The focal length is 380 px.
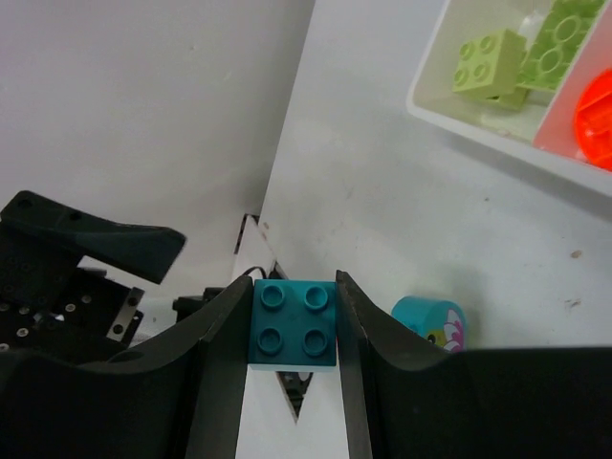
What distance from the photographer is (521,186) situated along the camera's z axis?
0.238 meters

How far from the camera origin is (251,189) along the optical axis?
0.767m

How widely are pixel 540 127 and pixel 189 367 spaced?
0.198 meters

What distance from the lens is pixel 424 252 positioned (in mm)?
311

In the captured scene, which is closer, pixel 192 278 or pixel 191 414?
pixel 191 414

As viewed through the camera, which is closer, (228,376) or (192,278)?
(228,376)

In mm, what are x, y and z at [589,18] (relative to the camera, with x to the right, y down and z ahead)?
(142, -107, 188)

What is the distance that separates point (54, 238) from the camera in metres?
0.220

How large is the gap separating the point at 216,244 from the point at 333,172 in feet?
1.310

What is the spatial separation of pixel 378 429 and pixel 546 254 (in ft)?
0.665

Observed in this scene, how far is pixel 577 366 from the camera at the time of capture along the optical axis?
3.2 centimetres

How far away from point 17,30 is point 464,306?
0.672m

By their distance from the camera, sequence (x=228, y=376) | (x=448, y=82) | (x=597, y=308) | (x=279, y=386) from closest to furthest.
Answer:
1. (x=228, y=376)
2. (x=597, y=308)
3. (x=448, y=82)
4. (x=279, y=386)

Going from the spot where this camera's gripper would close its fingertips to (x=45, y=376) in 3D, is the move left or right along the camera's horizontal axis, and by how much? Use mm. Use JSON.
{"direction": "left", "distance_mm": 20}

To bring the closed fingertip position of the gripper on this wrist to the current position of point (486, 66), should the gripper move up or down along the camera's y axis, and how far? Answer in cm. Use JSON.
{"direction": "up", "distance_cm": 11.3}

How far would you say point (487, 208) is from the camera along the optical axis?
260mm

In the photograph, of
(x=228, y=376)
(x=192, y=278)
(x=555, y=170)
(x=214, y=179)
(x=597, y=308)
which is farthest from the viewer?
(x=192, y=278)

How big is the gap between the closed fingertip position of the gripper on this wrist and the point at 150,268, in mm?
112

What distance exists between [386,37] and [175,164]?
1.458 feet

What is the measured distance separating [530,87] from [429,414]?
0.223 m

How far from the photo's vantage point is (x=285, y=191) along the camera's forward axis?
0.610 meters

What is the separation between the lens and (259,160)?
74.7 centimetres

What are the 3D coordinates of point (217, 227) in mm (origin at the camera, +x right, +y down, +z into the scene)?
(-184, -11, 774)

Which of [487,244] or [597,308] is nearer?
[597,308]

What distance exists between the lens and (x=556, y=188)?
21.8 cm

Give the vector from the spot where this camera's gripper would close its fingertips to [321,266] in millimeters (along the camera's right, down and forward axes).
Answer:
(23, 23, 320)

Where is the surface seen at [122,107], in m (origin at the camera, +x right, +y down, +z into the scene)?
(-0.305, -0.206, 0.618)
